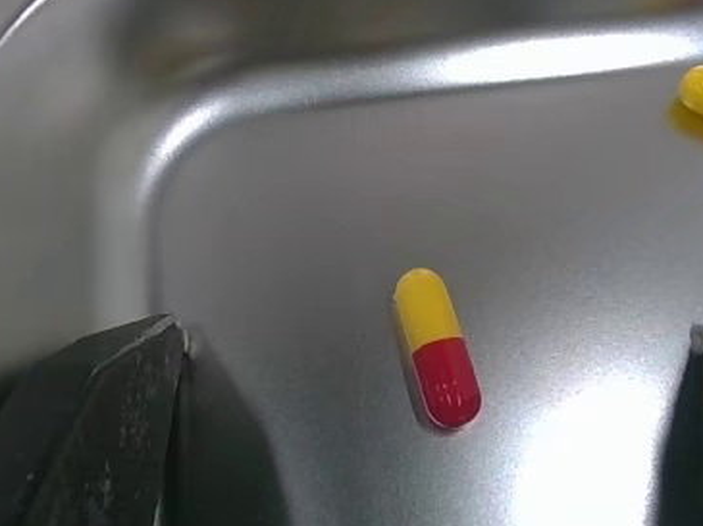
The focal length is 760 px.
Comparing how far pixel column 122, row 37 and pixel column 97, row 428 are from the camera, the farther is pixel column 122, row 37.
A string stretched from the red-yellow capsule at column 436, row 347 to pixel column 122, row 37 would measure 6.2 cm.
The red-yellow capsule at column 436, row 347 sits 9.8 cm from the camera.
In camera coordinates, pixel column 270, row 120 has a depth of 11.8 cm.
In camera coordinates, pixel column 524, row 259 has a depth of 10.7 cm.
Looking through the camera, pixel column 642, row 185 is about 11.1 cm away.
